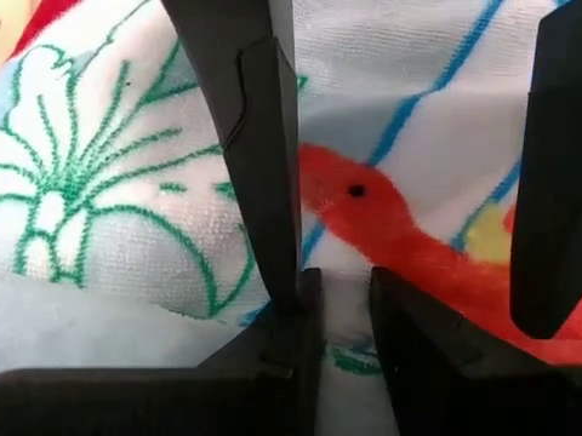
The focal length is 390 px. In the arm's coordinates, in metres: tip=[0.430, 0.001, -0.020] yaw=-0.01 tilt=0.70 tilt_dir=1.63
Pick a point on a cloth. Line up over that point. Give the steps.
Cloth: pixel (80, 168)
Going straight down, the gripper lands at: (352, 286)
Gap right in the image ≈ -0.080 m
Gap up in the image ≈ 0.033 m
Image right, in the arm's axes = (cos(yaw), sin(yaw)) = (cos(-0.01), sin(-0.01)) = (1.000, -0.010)
Image up, in the arm's axes = (-sin(yaw), cos(yaw)) = (0.010, 1.000)
Move = gap right × image right + gap up × image up = -0.080 × (1.000, -0.010) + 0.033 × (0.010, 1.000) = (-0.080, 0.034) m
New position = tip + move = (0.430, 0.001) + (-0.080, 0.034) = (0.350, 0.035) m
Distance to move = √((-0.080)² + 0.034²) = 0.087 m
Lined up before moving (within 0.02 m)? 0.087 ≥ 0.02, so no
